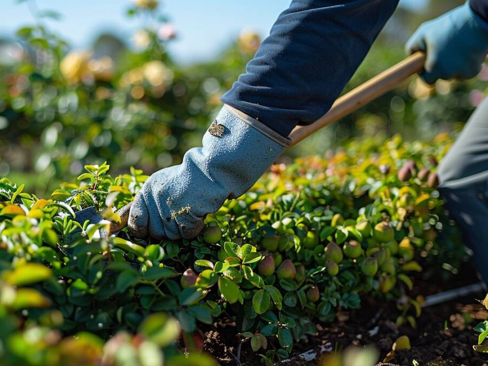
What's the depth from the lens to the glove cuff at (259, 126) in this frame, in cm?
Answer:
96 centimetres
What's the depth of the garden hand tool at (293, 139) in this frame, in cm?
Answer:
104 centimetres
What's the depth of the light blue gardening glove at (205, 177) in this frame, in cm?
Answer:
97 centimetres
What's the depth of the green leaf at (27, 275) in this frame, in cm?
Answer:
68 centimetres
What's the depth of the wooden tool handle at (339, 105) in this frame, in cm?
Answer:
111 centimetres
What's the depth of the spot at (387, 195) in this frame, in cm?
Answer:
116 centimetres
